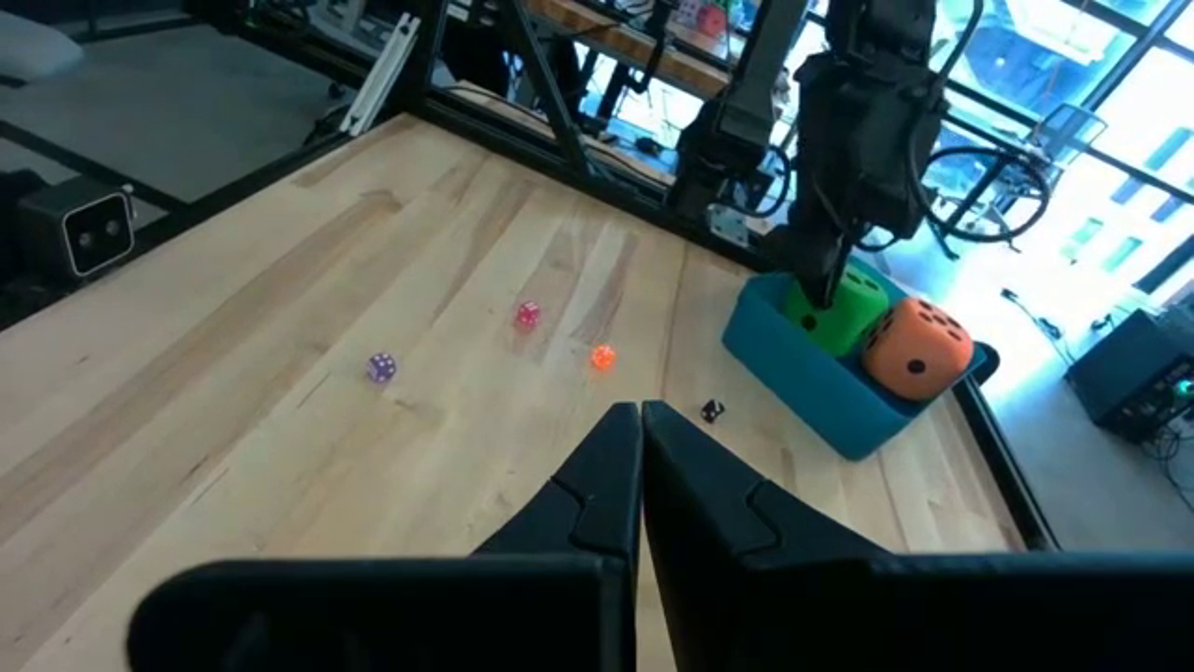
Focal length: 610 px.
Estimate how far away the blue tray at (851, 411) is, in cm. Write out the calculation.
True span ≈ 17.3 cm
Opposite edges: (739, 297), (894, 436)
Span in the image = √((894 - 739)² + (436 - 297)²) = 208 px
Distance from the camera = focal length · true span / span in the image = 610 · 17.3 / 208 = 50.7 cm
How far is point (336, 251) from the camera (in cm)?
48.1
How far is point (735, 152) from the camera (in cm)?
67.8
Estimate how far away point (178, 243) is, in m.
0.420
